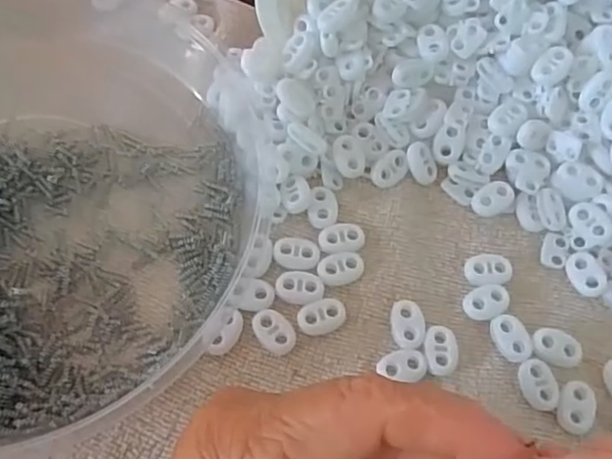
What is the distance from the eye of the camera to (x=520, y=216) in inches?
12.11

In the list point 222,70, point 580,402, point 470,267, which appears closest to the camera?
point 580,402

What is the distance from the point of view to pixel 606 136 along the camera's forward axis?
0.984ft

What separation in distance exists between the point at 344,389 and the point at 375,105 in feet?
0.636

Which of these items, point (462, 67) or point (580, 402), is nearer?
point (580, 402)

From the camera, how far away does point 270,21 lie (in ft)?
1.026

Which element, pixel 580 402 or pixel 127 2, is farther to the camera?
pixel 127 2

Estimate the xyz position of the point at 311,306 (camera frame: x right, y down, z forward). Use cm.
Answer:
(0.2, 3.5, 27.9)

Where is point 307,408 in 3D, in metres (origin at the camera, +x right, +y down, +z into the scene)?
(0.000, 0.046, 0.157)

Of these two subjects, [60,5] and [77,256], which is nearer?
[77,256]

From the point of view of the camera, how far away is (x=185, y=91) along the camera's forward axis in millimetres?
327

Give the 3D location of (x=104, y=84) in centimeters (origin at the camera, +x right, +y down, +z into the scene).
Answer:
(-10.9, -7.8, 33.1)

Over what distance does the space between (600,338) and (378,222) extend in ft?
0.379

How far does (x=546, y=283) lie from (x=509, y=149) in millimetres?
69

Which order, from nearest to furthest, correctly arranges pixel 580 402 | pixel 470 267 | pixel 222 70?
pixel 580 402 < pixel 470 267 < pixel 222 70

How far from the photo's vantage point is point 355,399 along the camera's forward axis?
15.5 centimetres

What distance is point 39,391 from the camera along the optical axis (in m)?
0.255

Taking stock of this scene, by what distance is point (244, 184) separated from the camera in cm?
30.2

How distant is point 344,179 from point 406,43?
0.253 ft

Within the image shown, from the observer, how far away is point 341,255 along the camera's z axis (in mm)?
291

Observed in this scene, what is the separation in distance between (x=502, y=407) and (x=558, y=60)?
0.167 m

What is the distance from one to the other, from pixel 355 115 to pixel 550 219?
0.110 m

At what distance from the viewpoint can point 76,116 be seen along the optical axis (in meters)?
0.320
